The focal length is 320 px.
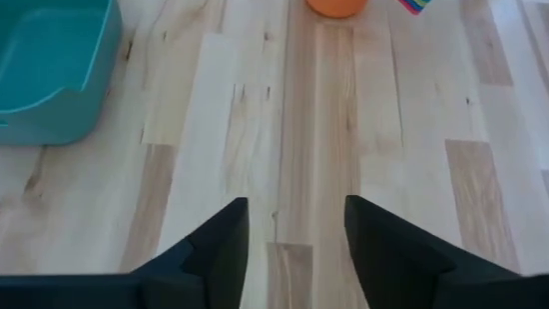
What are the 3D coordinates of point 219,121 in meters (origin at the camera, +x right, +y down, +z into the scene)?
(-0.056, -0.033, 0.326)

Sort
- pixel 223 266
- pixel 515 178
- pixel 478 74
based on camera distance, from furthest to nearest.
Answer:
pixel 478 74
pixel 515 178
pixel 223 266

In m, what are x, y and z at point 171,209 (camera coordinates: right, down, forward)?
(-0.092, 0.049, 0.286)

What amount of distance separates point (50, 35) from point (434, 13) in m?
0.462

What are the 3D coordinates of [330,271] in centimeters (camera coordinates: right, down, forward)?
(4.7, 9.8, 27.1)

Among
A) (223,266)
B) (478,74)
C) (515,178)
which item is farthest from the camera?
(478,74)

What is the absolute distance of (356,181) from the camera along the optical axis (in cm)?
30.7

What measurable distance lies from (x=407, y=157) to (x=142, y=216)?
10.07 inches

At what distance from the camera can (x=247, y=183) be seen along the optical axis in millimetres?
299

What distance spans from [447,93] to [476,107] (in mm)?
33

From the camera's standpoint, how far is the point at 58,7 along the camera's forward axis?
1.226 ft

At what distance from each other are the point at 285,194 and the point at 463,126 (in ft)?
0.662

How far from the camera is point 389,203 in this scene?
29.9cm

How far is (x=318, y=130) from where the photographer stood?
0.328m

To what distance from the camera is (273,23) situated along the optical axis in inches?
15.30

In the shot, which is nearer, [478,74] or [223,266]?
[223,266]

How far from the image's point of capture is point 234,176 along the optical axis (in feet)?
0.990

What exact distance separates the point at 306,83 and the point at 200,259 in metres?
0.308

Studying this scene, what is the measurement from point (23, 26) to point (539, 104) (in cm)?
58.8

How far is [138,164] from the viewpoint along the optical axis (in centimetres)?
30.2

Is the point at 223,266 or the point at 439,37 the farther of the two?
the point at 439,37

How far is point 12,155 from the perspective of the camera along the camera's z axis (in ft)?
0.984

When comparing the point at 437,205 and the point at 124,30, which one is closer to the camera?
the point at 437,205
